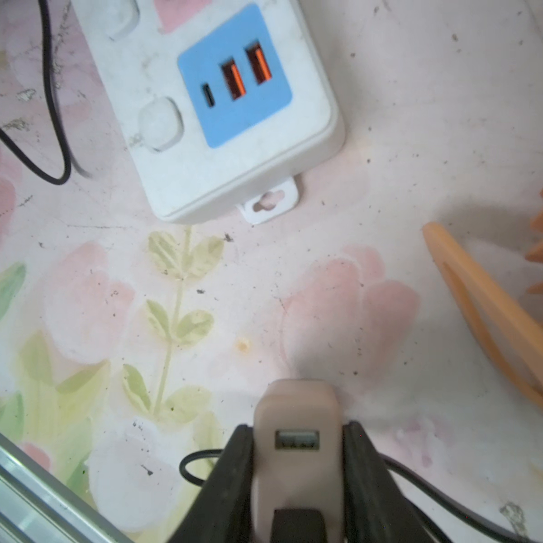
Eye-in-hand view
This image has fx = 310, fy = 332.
Depth of the white power strip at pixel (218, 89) from the viewer? I need it in centimeters.
=> 10.8 cm
Which side of the fingers is the white power strip on, and how far over? I need it in centimeters.
=> 2.8 cm left
